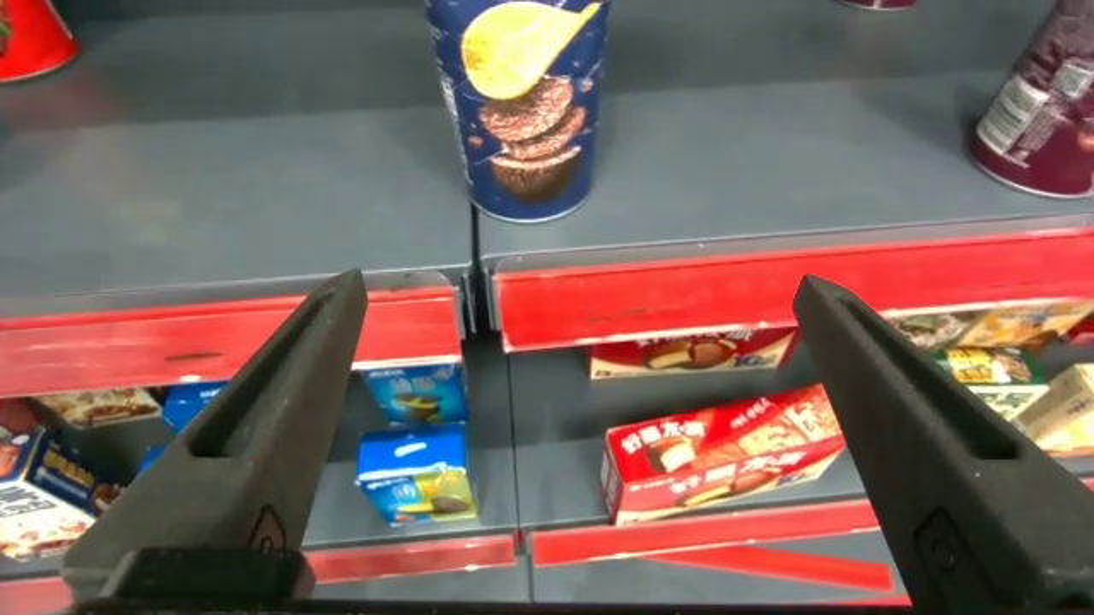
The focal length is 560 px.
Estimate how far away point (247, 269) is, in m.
0.258
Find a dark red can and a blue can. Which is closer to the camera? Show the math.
Dark red can: pixel (1043, 103), depth ≈ 25.5 cm
Blue can: pixel (520, 103), depth ≈ 22.7 cm
Comparison: 22.7 < 25.5
Closer: blue can
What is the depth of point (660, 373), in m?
0.666
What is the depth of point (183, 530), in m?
0.066
